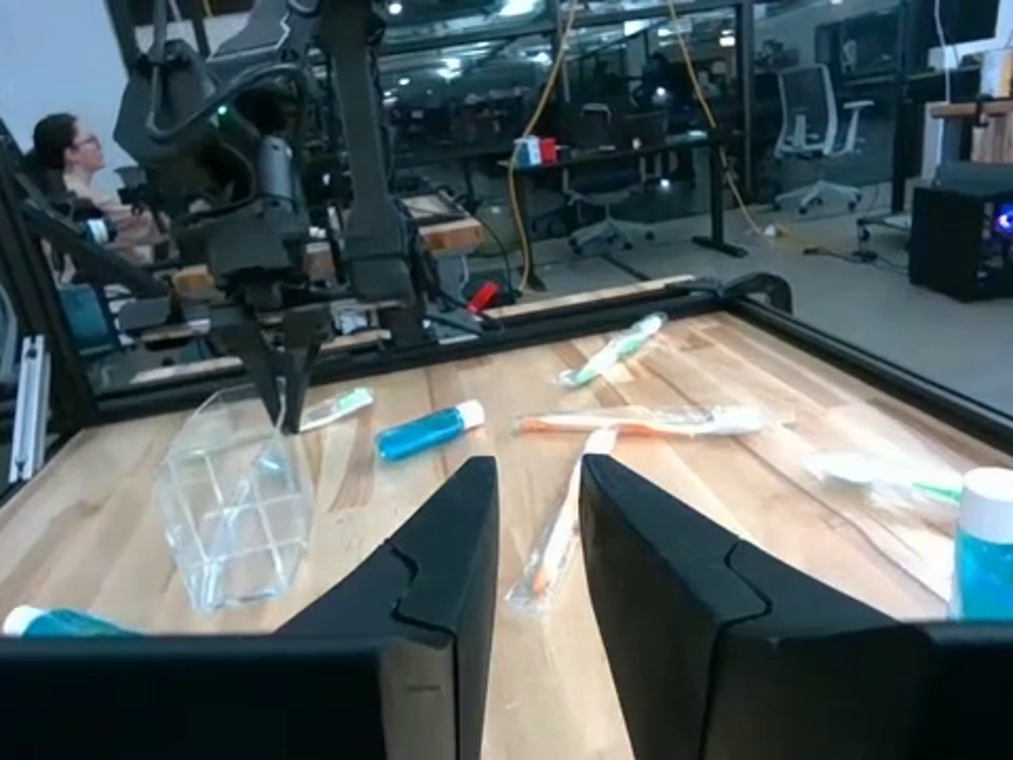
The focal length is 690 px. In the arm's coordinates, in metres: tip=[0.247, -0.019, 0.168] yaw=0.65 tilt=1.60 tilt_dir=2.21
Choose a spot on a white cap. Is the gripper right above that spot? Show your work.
White cap: at (999, 488)
Going straight down, the gripper lands: below the picture
Gap right in the picture ≈ 0.162 m
Gap up in the picture ≈ 0.126 m
Picture right, in the arm's axes = (cos(yaw), sin(yaw)) = (cos(0.65), sin(0.65)) = (0.796, 0.605)
Picture up, in the arm's axes = (-sin(yaw), cos(yaw)) = (-0.605, 0.796)
Move = gap right * picture right + gap up * picture up = 0.162 * (0.796, 0.605) + 0.126 * (-0.605, 0.796) = (0.053, 0.198) m
Goal = tip + move = (0.247, -0.019) + (0.053, 0.198) = (0.300, 0.179) m
Distance to move = sqrt(0.053^2 + 0.198^2) = 0.205 m
Lined up (within 0.02 m)? 0.205 >= 0.02, so no
